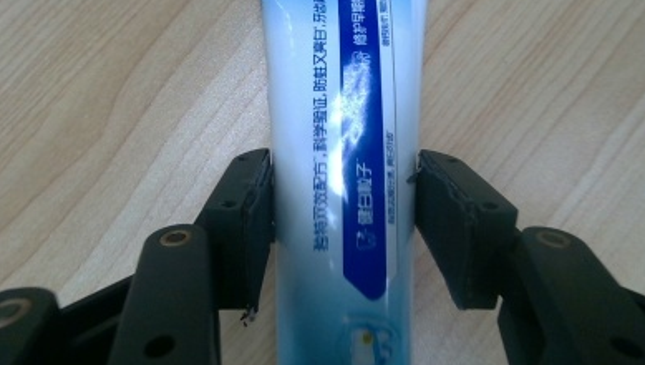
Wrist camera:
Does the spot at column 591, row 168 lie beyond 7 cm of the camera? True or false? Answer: true
